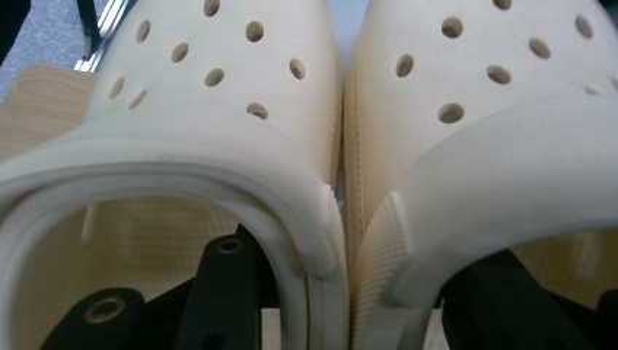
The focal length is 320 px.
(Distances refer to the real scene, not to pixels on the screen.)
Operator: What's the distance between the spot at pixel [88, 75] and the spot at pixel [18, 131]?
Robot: about 10.2 cm
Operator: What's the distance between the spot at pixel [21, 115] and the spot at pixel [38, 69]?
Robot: about 6.4 cm
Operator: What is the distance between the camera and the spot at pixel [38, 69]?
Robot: about 39.3 cm
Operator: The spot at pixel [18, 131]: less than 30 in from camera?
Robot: yes
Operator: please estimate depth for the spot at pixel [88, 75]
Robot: about 38.7 cm
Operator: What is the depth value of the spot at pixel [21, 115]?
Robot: about 37.6 cm
